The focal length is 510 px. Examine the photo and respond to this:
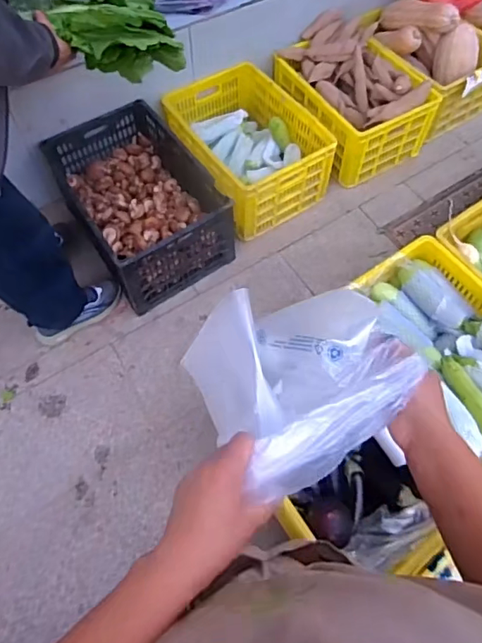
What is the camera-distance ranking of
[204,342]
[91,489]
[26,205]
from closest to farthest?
[204,342]
[26,205]
[91,489]

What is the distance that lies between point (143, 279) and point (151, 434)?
41.8 cm

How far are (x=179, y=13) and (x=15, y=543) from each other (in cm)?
150.7

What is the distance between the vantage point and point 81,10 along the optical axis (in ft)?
2.832

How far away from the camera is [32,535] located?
1.341m

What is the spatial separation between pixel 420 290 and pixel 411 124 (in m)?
0.675

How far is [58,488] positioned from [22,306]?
47.0 cm

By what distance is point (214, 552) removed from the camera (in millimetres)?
417

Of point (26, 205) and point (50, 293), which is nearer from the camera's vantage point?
point (26, 205)

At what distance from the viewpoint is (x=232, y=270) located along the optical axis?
163.3 cm

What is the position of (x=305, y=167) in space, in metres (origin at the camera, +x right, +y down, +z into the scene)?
(0.202, -0.485, 1.521)

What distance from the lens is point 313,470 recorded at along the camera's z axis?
1.495 feet

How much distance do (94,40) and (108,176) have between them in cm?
80.6

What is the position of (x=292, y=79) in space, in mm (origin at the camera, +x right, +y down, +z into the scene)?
(187, -866, 1689)

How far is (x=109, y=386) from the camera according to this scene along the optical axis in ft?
4.867

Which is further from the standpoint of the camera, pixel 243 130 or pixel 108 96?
pixel 243 130

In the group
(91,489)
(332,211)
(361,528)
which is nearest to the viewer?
(361,528)

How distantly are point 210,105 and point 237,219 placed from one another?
19.18 inches

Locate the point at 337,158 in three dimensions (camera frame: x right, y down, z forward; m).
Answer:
(0.329, -0.560, 1.653)

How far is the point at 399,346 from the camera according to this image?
1.786 ft

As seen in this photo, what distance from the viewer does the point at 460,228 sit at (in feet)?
4.862

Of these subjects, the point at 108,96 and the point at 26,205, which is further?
the point at 108,96

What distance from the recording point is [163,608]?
1.301 ft
